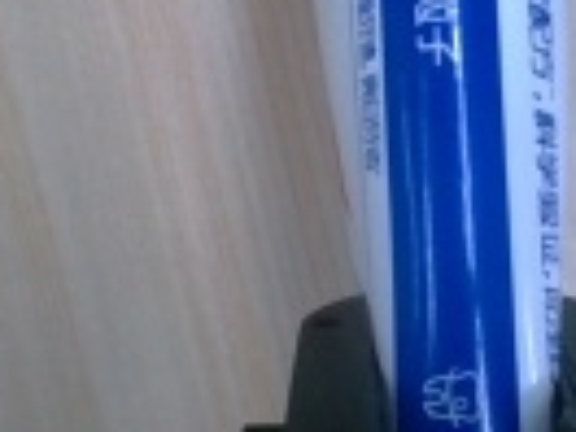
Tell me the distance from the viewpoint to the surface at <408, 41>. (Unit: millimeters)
The surface at <408, 41> has a depth from the camera of 88 mm.
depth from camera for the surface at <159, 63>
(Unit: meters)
Along the camera's viewing axis, the surface at <159, 63> is 0.161 m out.
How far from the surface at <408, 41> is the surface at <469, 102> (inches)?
The surface at <469, 102> and the surface at <408, 41> are 0.3 in apart.
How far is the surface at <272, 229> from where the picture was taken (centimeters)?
Relative to the camera, the surface at <272, 229> sits at a depth of 16.1 cm.
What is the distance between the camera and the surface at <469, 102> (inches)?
The surface at <469, 102> lies at roughly 3.4 in from the camera.
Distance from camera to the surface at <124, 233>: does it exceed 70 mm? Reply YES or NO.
YES
